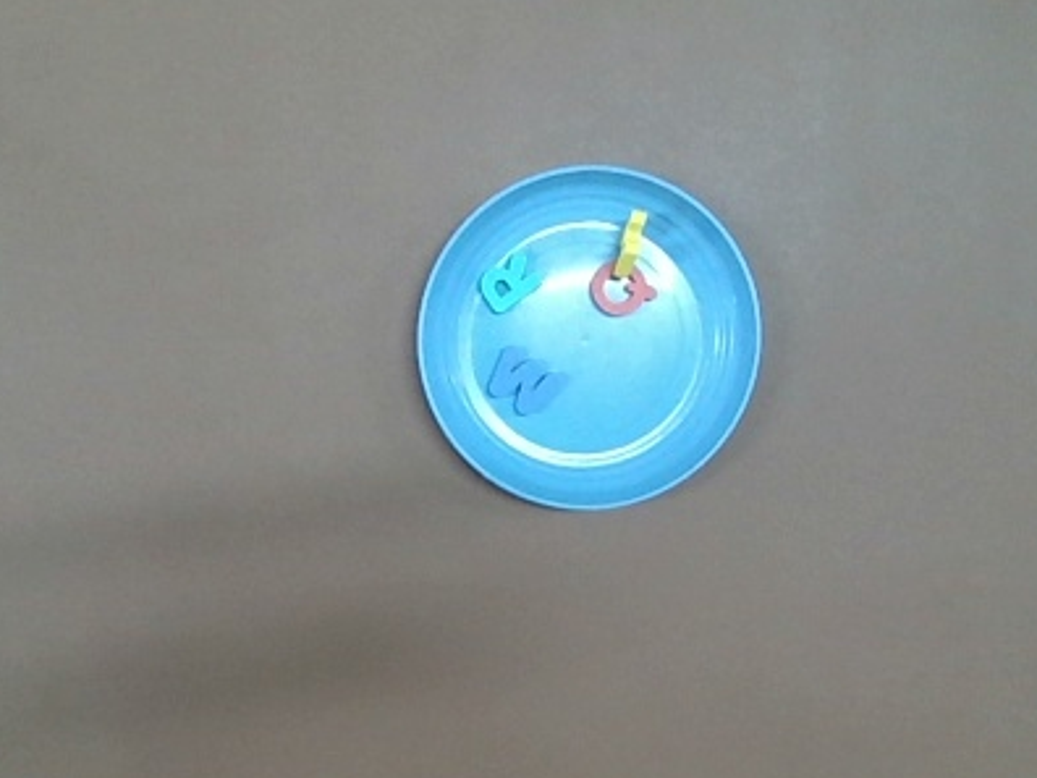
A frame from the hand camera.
How wide is the blue plate, so I know how far to open the claw in cm?
Answer:
about 19.6 cm
The blue plate — depth in cm?
Answer:
about 60.6 cm
